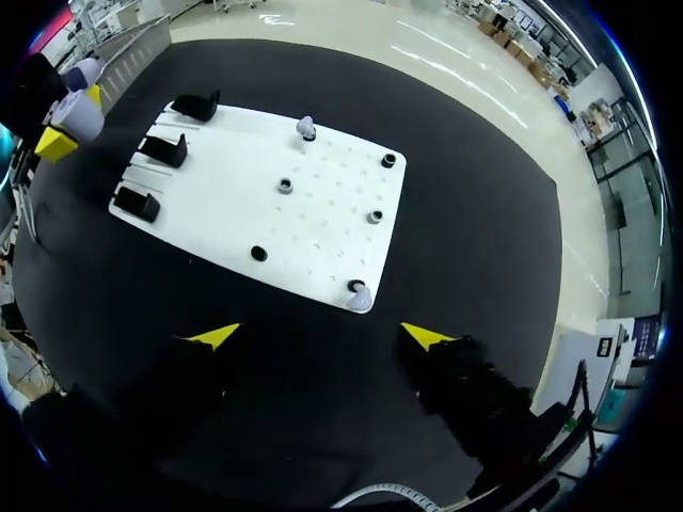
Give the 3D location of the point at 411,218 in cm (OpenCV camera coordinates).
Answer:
(7.8, -2.9, 20.3)

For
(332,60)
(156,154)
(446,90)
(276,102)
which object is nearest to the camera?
(156,154)

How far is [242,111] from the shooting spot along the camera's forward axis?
19.8cm

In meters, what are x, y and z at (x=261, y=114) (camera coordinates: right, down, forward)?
(-0.070, -0.141, 0.200)

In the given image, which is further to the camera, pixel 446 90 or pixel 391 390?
pixel 446 90

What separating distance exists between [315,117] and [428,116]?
0.485 feet

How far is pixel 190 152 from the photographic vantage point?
18.3 cm

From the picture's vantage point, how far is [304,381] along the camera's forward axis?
165mm

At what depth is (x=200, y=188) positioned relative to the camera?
179 millimetres

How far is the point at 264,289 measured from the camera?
175 mm

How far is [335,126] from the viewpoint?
211mm

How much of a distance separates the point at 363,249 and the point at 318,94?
186mm

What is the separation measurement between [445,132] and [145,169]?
14.07 inches

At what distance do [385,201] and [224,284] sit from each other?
0.16 metres

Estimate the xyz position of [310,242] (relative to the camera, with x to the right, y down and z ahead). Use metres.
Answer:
(-0.015, -0.005, 0.184)

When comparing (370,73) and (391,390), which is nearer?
(391,390)

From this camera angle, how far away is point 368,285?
184 mm

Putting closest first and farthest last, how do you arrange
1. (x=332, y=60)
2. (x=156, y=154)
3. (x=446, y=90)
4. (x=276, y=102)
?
(x=156, y=154)
(x=276, y=102)
(x=332, y=60)
(x=446, y=90)

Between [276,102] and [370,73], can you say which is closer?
[276,102]

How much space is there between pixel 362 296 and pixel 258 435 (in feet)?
0.55

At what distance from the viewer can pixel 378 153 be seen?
0.682 feet

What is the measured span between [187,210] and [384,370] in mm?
227

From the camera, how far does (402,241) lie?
0.648 feet
